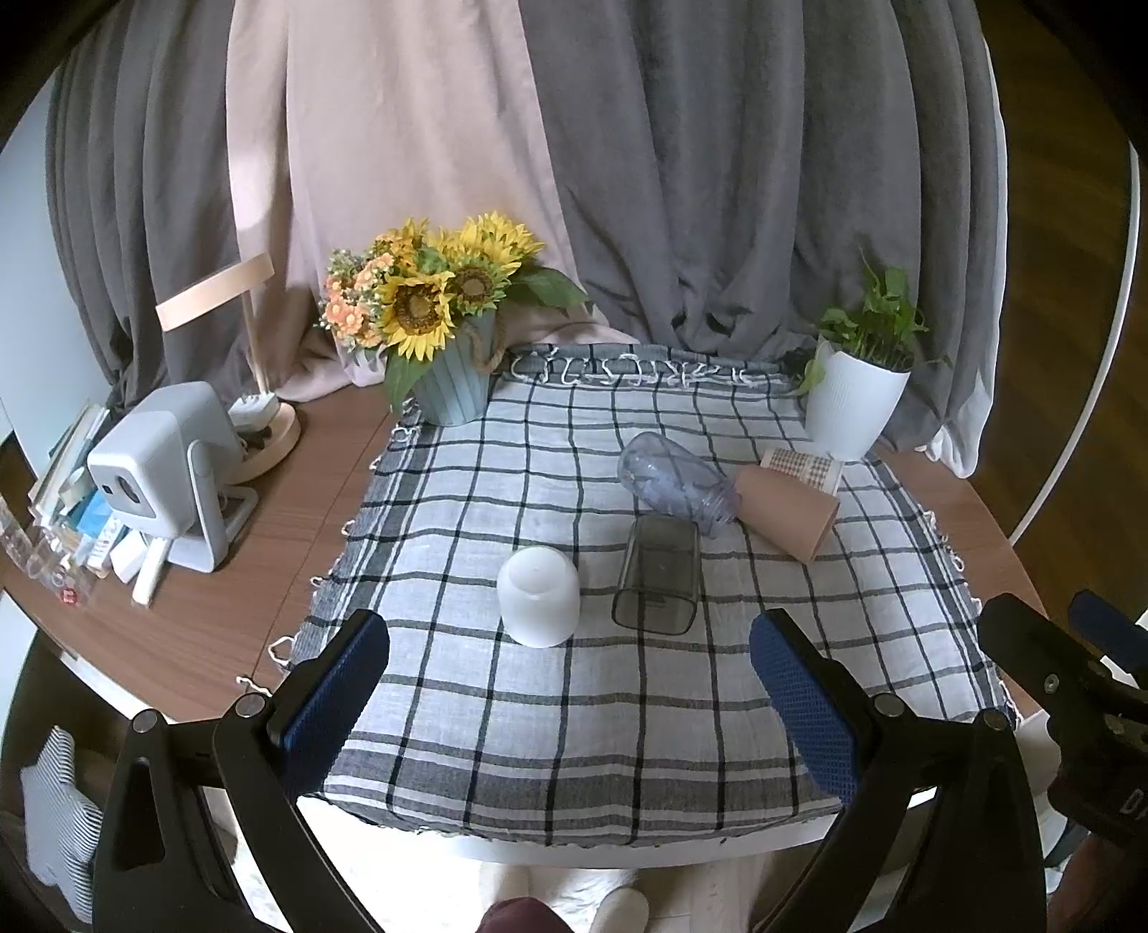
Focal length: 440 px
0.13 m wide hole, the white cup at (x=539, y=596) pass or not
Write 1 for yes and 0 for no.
1
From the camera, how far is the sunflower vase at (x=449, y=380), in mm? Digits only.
534
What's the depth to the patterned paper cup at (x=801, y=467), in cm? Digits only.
43.9
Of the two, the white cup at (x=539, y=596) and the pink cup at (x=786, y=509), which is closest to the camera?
white cup
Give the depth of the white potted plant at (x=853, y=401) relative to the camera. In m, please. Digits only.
0.476
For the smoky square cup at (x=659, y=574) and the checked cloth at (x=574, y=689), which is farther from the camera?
smoky square cup
